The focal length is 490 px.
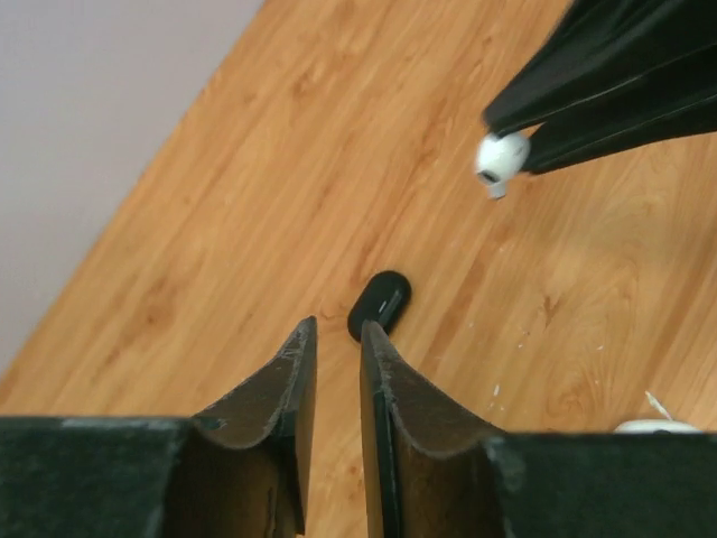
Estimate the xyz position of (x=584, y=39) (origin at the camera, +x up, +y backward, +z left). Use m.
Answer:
(0.061, -0.130, -0.060)

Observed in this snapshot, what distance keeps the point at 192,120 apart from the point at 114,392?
0.343 m

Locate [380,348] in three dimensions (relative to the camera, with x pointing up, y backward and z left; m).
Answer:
(-0.019, -0.117, -0.005)

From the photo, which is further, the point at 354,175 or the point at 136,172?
the point at 136,172

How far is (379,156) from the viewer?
488 mm

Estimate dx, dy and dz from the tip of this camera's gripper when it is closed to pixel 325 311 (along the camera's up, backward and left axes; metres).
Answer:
(-0.019, -0.289, 0.024)

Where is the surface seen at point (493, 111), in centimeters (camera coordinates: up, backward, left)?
(4.8, -14.8, -4.1)

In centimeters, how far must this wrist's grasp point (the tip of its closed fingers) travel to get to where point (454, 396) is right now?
24.8

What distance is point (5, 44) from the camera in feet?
1.455

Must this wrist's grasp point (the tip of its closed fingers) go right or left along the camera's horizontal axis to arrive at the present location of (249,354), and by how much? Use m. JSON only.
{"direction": "left", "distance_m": 0.095}

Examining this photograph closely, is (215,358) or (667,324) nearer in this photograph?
(667,324)

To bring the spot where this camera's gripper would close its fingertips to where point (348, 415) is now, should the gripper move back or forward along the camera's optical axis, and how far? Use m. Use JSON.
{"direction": "forward", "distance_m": 0.243}

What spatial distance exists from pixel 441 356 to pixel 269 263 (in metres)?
0.196

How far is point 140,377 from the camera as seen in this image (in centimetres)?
47.8

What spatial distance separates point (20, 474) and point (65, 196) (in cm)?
60.1

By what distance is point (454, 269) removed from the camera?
1.352 feet

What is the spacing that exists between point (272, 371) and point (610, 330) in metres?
0.322

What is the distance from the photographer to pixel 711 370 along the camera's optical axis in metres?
0.323

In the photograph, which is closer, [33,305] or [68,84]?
[68,84]

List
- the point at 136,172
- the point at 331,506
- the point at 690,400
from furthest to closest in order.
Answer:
the point at 136,172
the point at 331,506
the point at 690,400

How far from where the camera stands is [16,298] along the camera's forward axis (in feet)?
1.743

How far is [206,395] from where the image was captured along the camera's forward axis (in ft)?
1.457

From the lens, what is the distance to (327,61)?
1.872 feet

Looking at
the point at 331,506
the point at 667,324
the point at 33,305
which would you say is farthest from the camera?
the point at 33,305

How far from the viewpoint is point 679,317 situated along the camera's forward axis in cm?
34.1

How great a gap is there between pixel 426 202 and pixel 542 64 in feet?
1.011
